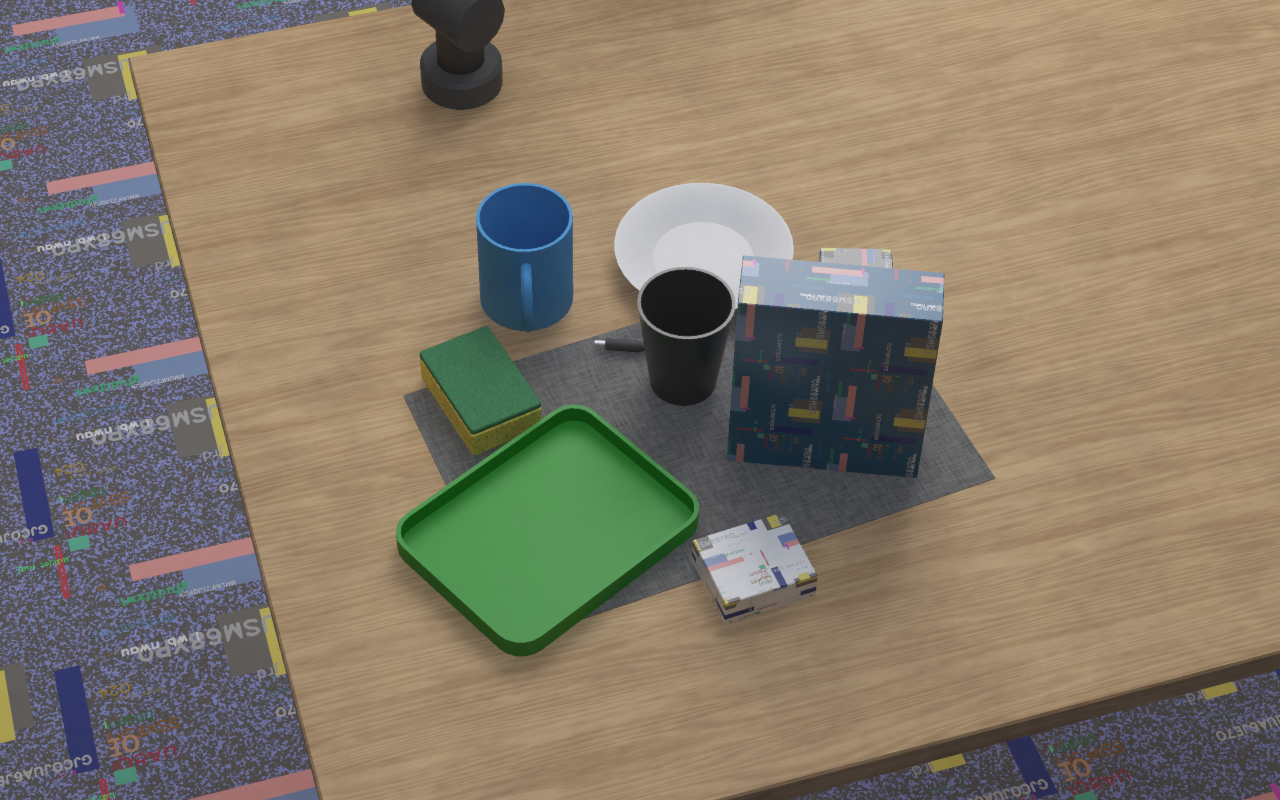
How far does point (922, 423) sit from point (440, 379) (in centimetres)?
42.9

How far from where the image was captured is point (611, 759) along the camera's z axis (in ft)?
6.348

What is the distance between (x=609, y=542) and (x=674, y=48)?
64.6cm

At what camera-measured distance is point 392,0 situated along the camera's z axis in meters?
3.717

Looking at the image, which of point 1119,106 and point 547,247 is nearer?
point 547,247

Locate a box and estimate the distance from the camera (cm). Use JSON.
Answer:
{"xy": [754, 568], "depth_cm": 202.3}

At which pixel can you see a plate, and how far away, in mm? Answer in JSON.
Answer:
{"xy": [699, 232], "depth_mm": 2313}

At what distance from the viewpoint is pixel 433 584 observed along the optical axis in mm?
2036

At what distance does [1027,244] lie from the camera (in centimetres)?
231.7

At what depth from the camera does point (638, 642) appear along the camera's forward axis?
2.009m

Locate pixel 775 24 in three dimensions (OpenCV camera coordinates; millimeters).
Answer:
(142, -393, 2519)

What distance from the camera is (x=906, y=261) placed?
7.545 feet

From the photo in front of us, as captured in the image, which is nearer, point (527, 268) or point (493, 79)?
point (527, 268)

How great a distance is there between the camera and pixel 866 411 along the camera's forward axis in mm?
2064

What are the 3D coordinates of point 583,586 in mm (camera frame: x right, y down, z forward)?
(-48, 158, 2040)

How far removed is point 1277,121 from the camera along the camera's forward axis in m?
2.435

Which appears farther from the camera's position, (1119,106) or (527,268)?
(1119,106)

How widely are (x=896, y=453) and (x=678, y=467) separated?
0.631 ft

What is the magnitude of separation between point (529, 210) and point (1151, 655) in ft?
2.275
